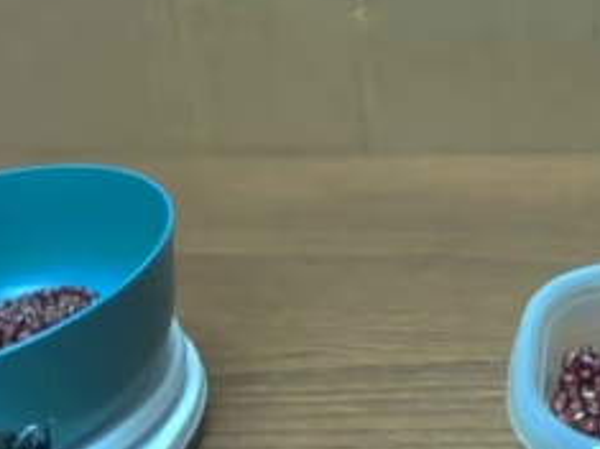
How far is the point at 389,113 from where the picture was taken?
0.642 m
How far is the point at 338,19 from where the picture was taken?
0.621 m
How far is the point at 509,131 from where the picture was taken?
0.615 m
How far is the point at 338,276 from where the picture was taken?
0.500 m
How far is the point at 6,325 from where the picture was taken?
0.406 m
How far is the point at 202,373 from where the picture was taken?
0.412 m
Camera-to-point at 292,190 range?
0.623 m
